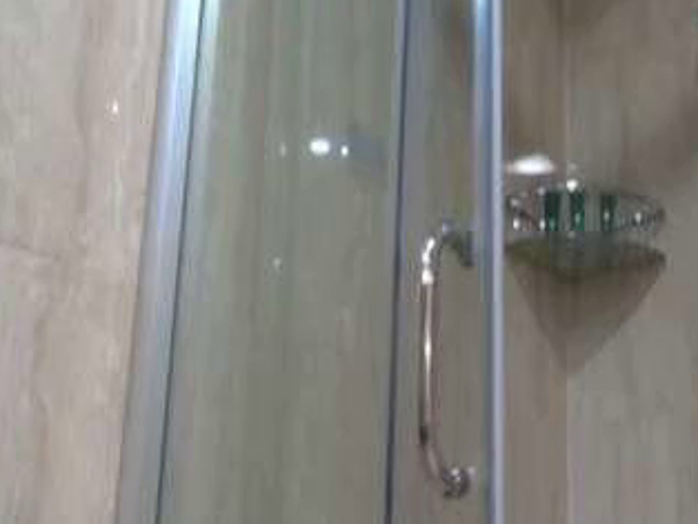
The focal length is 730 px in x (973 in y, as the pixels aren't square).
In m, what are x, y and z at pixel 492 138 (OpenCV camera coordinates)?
(0.107, -0.068, 0.535)

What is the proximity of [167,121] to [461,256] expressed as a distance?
1.431ft

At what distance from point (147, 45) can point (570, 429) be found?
2.636 feet

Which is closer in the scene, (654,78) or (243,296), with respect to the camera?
(243,296)

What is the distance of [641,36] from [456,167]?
2.950 ft

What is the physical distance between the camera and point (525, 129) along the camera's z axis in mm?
1250

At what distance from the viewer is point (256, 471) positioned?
0.817m

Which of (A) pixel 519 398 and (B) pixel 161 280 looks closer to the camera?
(B) pixel 161 280

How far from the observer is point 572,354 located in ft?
4.139

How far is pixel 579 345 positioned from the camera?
4.126 feet

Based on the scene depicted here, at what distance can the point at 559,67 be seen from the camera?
1.330 meters

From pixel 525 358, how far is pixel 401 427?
2.456 ft

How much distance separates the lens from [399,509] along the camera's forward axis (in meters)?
0.490

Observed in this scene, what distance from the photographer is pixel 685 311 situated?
3.640 feet

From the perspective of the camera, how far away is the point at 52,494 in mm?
728

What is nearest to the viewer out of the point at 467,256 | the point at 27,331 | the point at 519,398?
the point at 467,256

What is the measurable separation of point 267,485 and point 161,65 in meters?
0.366

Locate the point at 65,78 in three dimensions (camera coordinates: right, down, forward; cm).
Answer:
(-27.4, -13.4, 80.9)

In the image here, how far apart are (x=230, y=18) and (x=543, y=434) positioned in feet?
2.307

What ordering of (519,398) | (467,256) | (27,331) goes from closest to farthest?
1. (467,256)
2. (27,331)
3. (519,398)

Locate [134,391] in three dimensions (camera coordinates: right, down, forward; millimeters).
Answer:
(-206, 98, 769)

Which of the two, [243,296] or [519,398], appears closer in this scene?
[243,296]

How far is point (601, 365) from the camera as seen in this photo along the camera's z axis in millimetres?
1212
